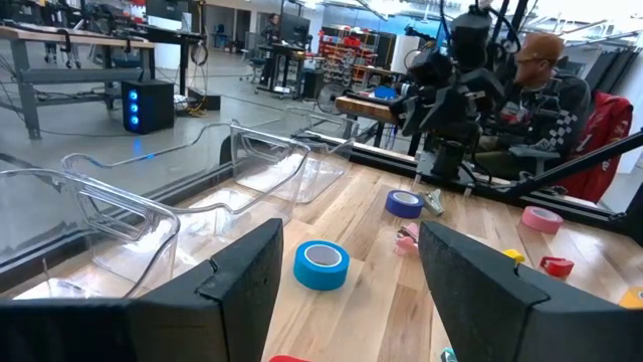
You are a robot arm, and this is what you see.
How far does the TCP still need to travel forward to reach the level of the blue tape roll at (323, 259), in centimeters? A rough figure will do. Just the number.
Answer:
22
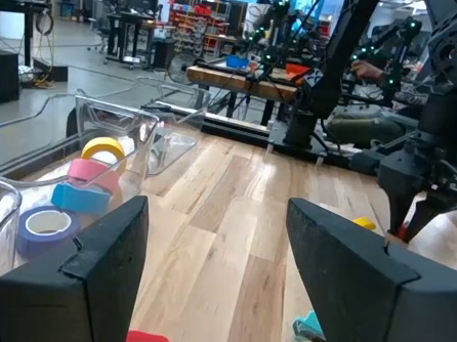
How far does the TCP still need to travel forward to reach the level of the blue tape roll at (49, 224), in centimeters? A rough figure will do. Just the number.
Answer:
19
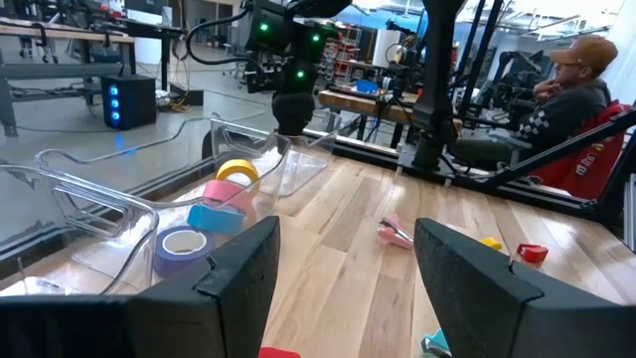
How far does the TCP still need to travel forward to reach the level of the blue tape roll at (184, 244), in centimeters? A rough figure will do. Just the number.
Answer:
19
